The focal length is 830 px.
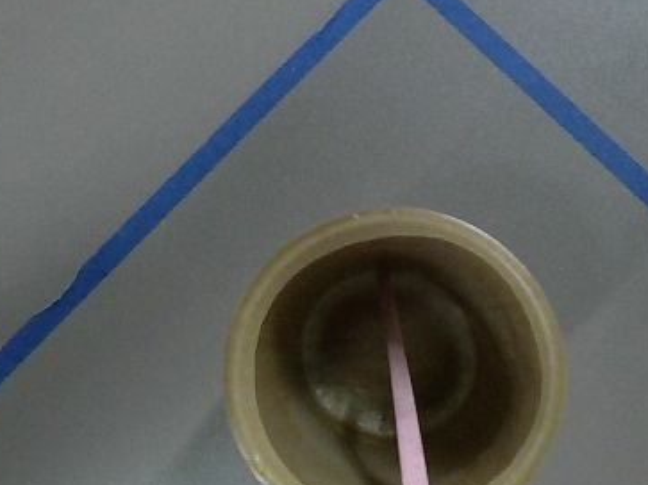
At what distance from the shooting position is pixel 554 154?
327 mm

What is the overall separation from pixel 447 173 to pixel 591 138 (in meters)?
0.060

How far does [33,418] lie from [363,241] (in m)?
0.187

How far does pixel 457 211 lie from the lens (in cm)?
32.7

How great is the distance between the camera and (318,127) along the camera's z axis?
13.19 inches

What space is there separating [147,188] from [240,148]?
0.041m

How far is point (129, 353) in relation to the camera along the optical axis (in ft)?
1.092

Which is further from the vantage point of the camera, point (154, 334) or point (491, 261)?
point (154, 334)

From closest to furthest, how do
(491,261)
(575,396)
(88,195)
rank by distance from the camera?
(491,261) → (575,396) → (88,195)

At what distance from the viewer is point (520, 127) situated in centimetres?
32.9

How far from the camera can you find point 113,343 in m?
0.334

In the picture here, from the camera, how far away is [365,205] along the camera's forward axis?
331 millimetres

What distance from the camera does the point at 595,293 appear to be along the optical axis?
32.1 cm

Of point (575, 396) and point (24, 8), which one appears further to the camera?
point (24, 8)

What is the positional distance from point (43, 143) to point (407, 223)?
0.640 ft

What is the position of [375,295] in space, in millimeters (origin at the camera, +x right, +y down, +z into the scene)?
(20, 20, 314)

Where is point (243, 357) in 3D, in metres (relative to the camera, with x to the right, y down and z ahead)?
(-0.020, 0.028, 0.203)

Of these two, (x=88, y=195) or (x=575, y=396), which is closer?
(x=575, y=396)

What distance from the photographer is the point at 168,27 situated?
34.3 cm

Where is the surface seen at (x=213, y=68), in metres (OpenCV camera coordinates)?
(-0.045, -0.070, 0.340)

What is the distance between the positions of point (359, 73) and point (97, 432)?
17.7 centimetres

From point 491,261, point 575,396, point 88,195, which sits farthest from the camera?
point 88,195

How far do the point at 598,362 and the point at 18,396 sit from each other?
0.230 meters
